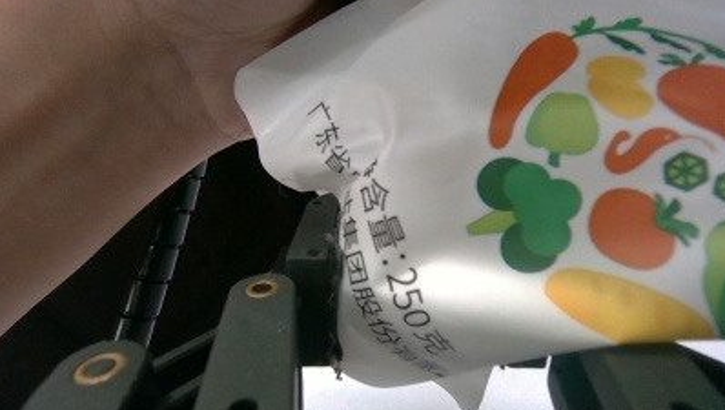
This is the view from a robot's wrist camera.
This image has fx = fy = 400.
Input: Give the pixel coordinates of the pouch.
Output: 571,164
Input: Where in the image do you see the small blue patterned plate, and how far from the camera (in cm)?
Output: The camera can't see the small blue patterned plate from here.
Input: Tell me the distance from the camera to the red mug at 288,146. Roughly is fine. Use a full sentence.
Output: I don't see the red mug anywhere in the frame.
